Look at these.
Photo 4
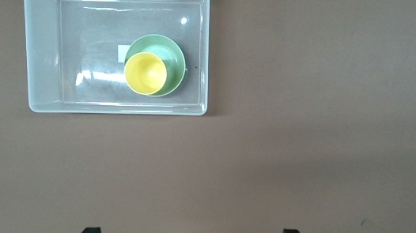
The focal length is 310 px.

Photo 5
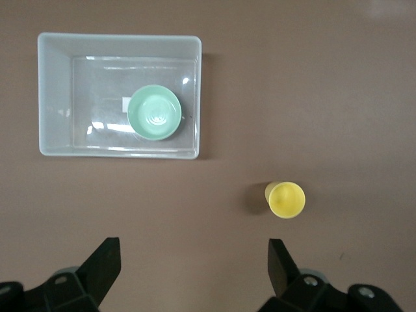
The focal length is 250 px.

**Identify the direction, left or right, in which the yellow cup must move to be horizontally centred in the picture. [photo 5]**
Left

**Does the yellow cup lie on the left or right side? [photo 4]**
Left

